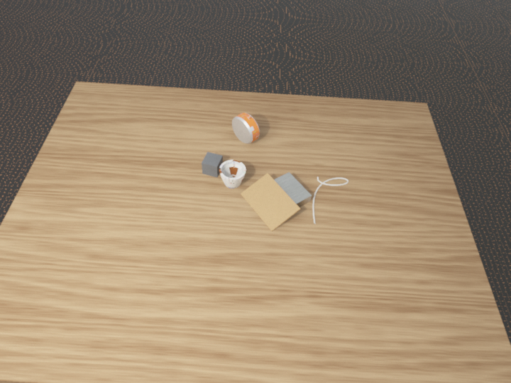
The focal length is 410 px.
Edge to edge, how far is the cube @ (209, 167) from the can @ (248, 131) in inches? 4 inches
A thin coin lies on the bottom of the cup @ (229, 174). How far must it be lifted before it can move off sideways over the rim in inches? 2 inches
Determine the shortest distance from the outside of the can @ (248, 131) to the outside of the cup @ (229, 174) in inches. 4 inches
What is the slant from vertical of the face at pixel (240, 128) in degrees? 0°
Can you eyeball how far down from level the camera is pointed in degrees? 51°
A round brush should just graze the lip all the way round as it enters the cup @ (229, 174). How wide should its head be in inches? 2 inches
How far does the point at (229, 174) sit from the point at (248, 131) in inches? 5 inches
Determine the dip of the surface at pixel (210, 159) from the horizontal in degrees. 0°
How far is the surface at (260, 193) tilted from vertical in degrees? 71°
